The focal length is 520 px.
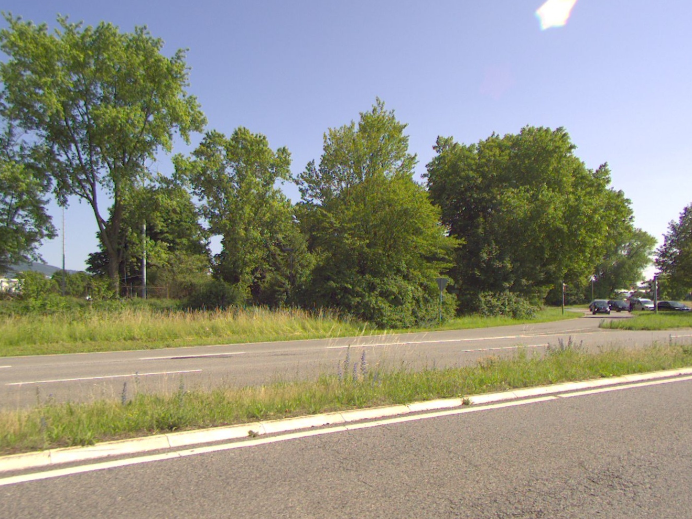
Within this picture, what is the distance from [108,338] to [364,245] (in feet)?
44.8

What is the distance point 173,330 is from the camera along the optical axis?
63.2 ft

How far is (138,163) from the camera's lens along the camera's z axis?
1176 inches

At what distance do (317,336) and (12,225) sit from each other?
2052 centimetres

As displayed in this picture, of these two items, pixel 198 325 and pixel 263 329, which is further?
pixel 263 329

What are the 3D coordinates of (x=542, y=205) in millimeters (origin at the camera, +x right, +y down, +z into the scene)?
(14615, -3871, 41013)

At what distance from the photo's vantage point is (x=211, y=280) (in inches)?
1281

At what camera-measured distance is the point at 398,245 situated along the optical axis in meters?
29.2

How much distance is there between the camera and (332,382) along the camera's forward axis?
711cm

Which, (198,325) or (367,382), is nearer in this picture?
(367,382)

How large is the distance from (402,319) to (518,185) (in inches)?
780

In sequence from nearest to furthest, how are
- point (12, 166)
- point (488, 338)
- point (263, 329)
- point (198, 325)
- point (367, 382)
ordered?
point (367, 382) → point (488, 338) → point (198, 325) → point (263, 329) → point (12, 166)

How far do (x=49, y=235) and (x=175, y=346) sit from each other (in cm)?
2090

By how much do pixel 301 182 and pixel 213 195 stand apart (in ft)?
45.6

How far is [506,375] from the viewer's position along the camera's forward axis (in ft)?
26.8

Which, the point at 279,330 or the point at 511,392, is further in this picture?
the point at 279,330

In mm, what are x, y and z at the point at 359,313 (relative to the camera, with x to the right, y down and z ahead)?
(662, 2786, 27781)

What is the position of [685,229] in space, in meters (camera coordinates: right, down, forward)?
(31.63, -2.62, 52.58)

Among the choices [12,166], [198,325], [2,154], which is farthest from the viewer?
[2,154]

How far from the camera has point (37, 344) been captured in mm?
15967

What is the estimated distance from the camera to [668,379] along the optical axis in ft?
30.9

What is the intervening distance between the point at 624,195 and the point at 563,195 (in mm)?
15336

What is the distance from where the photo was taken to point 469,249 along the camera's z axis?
48569 mm
